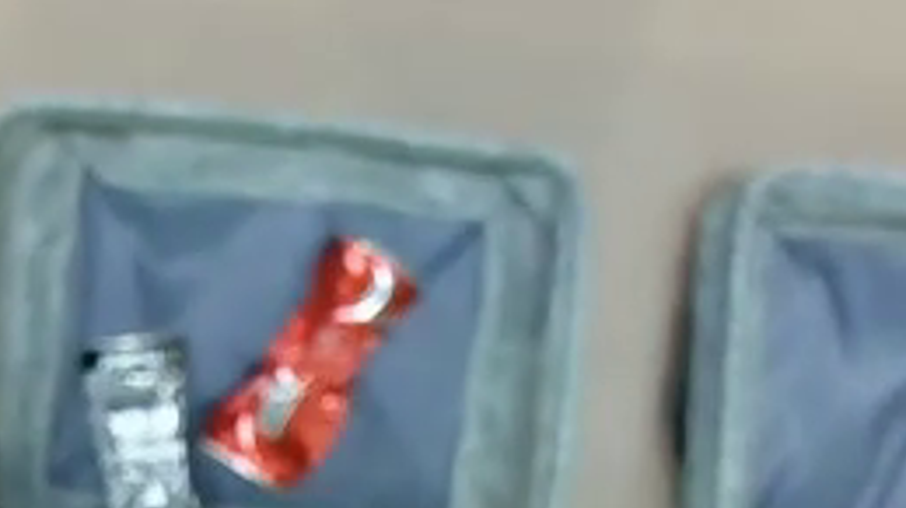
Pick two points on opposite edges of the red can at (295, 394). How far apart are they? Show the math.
Actual size ≈ 12.3 cm
Endpoints: (242, 473), (390, 256)
Size in pixels = √((390 - 242)² + (473 - 256)²) = 263 px
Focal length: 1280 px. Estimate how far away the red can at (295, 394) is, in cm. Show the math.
Depth = focal length · actual size / size in pixels = 1280 · 12.3 / 263 = 59.9 cm
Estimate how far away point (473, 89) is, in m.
0.646
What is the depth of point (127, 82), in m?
0.648
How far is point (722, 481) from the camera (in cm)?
57.5
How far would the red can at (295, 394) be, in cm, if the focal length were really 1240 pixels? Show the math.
Depth = focal length · actual size / size in pixels = 1240 · 12.3 / 263 = 58.0 cm
